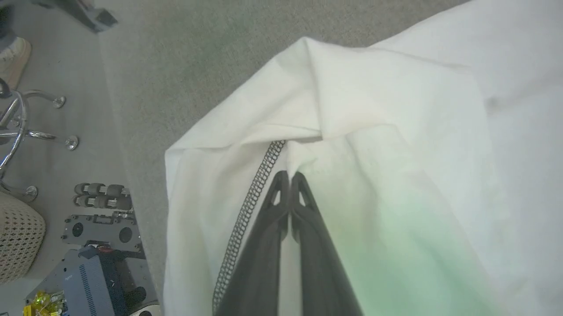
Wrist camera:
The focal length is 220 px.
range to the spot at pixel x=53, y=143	93.2cm
